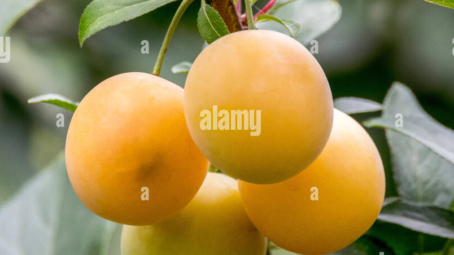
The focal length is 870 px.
[INFO] the fruit stem @ (172, 29) depth (from camera): 211 mm
[INFO] the ripe yellow plum @ (257, 106) breadth: 33 mm
[INFO] line length the ripe yellow plum @ (257, 106) to the fruit stem @ (172, 29): 40 mm
